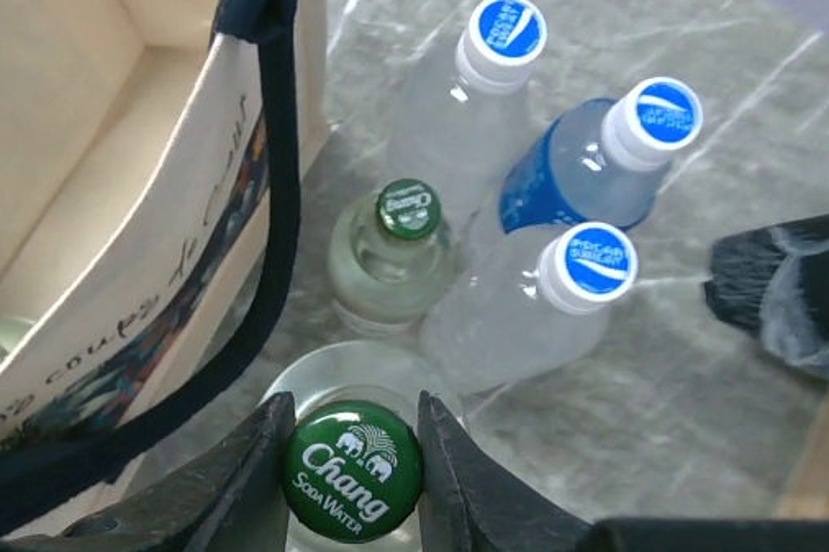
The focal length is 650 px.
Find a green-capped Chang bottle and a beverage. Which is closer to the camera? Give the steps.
Green-capped Chang bottle: at (330, 469), depth ≈ 9.9 cm
Beverage: at (526, 310), depth ≈ 26.3 cm
Depths: 9.9 < 26.3
Answer: green-capped Chang bottle
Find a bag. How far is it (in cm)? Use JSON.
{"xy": [115, 136], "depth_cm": 42.8}
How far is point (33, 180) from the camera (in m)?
0.397
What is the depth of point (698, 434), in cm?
43.6
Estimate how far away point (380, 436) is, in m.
0.114
